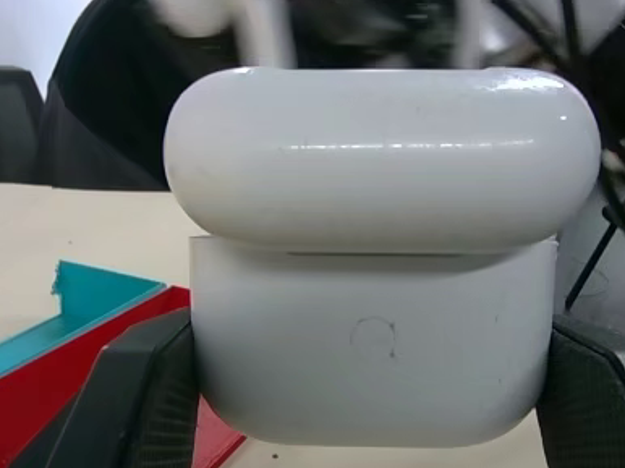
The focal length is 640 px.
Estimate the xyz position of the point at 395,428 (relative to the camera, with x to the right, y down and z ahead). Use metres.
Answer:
(0.011, 0.027, 0.085)

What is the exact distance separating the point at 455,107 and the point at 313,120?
0.056ft

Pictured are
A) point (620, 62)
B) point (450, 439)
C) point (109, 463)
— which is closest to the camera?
point (109, 463)

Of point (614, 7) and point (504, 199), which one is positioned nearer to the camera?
point (504, 199)

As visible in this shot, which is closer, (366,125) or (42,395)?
(366,125)

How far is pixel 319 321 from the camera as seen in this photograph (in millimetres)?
83

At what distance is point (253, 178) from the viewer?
76mm

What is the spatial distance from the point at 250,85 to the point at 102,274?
12.42 inches

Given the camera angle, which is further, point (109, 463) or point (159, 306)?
point (159, 306)

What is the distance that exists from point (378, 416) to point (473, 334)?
1.7 centimetres

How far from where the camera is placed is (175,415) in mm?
79

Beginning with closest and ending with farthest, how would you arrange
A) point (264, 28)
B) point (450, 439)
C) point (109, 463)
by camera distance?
point (109, 463), point (450, 439), point (264, 28)

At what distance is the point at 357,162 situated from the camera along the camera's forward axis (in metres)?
0.08

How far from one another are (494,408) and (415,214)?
29 mm

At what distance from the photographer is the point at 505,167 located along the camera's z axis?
7.5 centimetres

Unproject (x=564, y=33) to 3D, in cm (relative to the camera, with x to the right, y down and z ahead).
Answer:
(9.5, -7.6, 24.6)

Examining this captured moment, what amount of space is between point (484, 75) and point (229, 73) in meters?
0.03

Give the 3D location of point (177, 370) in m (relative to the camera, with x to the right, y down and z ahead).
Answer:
(-0.018, 0.018, 0.082)

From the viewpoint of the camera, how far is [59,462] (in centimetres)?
6.2

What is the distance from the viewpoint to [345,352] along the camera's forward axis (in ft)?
0.27

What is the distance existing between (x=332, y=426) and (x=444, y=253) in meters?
0.03

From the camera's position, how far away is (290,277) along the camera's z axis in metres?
0.08

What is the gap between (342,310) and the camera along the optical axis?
8.2 centimetres
